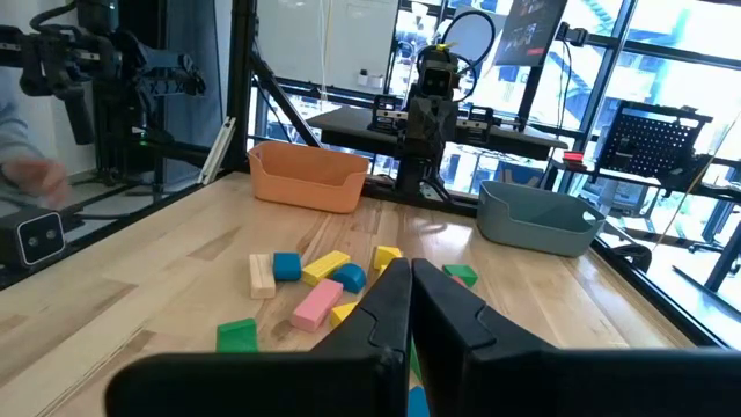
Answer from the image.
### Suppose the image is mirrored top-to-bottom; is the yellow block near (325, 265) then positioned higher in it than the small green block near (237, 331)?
no

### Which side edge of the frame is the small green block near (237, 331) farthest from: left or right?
right

